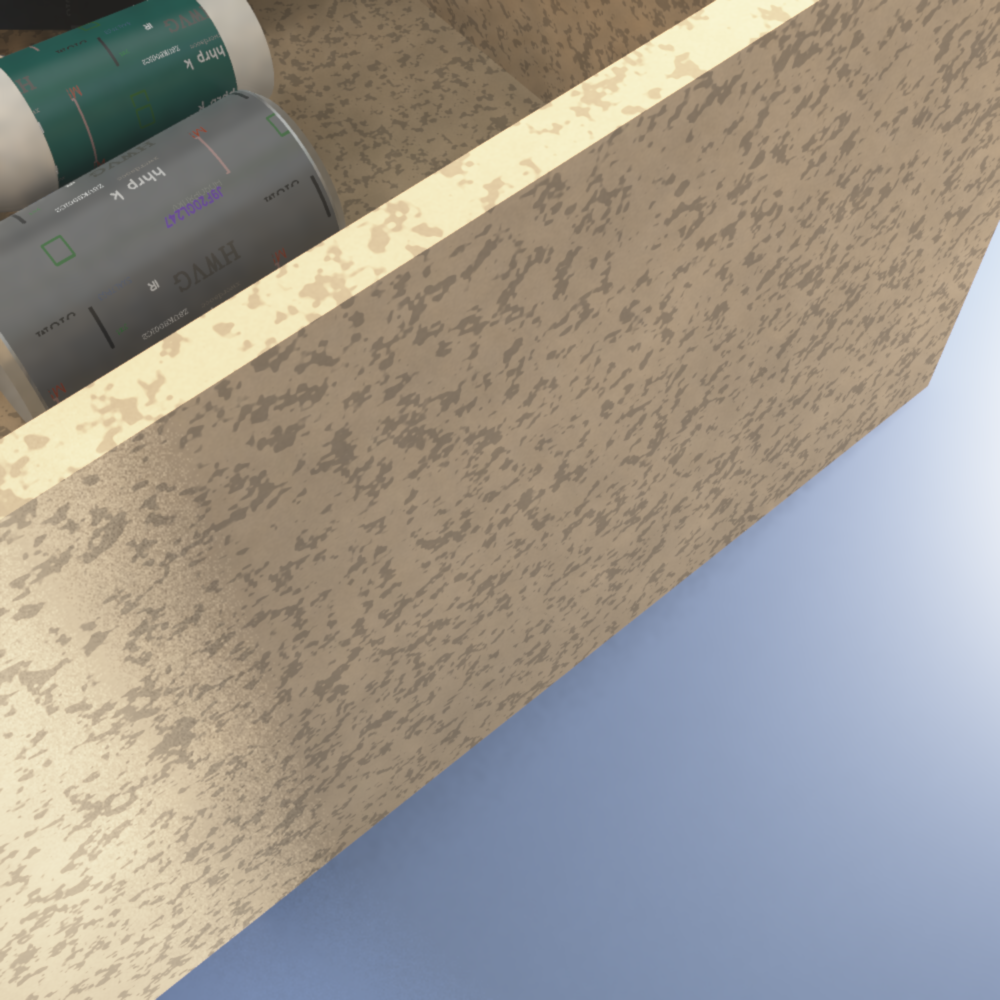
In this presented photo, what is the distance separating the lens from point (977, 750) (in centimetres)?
40.3

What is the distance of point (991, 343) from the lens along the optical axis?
1.572ft

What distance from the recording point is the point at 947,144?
33.3cm

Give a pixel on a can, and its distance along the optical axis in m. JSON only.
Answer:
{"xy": [154, 244], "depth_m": 0.426}

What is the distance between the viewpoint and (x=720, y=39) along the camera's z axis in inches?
9.47

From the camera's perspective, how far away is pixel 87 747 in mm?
253

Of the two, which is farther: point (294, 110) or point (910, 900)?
point (294, 110)

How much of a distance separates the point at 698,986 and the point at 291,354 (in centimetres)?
23.7

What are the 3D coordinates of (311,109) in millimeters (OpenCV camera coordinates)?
(-74, -154, 539)

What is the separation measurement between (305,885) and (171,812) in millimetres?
99

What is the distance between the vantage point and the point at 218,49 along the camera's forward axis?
1.520 feet

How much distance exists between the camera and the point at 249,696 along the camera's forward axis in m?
0.283

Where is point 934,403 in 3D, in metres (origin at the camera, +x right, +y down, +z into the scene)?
(0.148, -0.033, 0.466)

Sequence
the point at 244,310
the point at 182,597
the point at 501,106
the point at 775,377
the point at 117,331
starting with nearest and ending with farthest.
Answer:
the point at 244,310 → the point at 182,597 → the point at 775,377 → the point at 117,331 → the point at 501,106

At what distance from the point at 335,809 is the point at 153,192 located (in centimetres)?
20.1

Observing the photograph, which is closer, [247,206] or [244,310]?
[244,310]

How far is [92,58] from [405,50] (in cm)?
15.0

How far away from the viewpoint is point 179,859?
1.038ft
